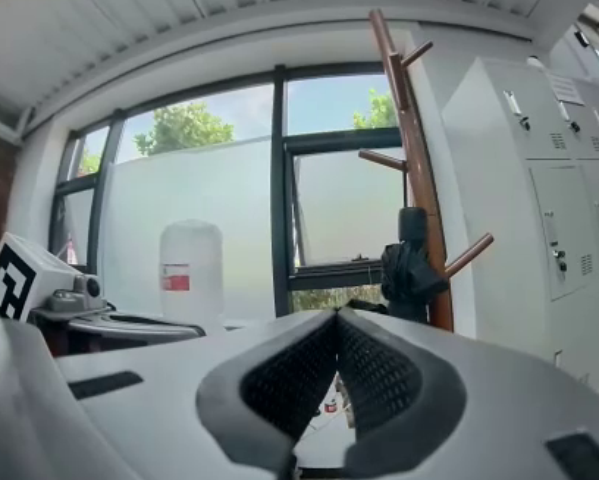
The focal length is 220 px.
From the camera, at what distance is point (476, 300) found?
2.612ft

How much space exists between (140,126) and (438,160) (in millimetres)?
2337

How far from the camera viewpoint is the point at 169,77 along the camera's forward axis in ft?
4.514

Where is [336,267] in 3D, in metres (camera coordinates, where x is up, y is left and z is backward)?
(-0.161, -0.209, -1.257)

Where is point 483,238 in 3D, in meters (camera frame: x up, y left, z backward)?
(-0.008, -0.265, -0.257)

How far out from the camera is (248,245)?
1342mm

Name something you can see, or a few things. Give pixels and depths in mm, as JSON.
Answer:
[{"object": "stand", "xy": [413, 156], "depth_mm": 295}, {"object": "umbrella", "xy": [410, 267], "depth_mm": 251}]

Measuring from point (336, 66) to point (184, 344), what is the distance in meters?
1.822

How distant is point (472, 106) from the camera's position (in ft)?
1.980

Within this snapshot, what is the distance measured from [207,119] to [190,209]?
67.8 centimetres

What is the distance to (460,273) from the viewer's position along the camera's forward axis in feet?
3.054

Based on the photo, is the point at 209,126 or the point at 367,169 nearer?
the point at 367,169

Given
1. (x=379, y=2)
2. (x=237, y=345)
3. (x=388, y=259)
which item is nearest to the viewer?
(x=237, y=345)

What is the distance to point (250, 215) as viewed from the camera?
135.1 centimetres

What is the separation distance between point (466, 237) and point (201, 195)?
154.9 cm

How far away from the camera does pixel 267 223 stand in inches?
52.10

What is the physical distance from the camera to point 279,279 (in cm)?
123.8

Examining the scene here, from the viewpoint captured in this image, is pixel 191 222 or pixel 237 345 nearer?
pixel 237 345
